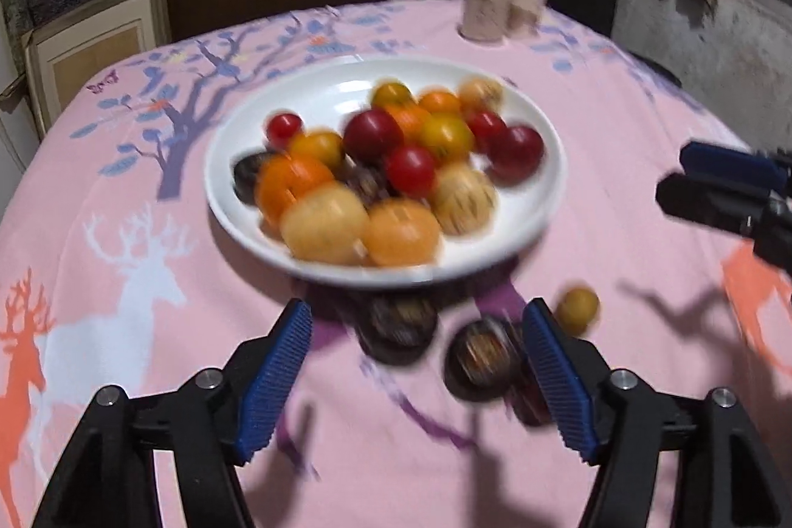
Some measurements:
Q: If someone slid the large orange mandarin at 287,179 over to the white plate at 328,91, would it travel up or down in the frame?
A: up
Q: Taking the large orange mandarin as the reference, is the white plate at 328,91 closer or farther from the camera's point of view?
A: farther
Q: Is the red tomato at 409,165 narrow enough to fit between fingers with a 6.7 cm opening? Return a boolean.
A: true
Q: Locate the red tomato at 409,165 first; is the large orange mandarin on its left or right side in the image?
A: left
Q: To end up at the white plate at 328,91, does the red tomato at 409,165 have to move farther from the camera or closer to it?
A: farther
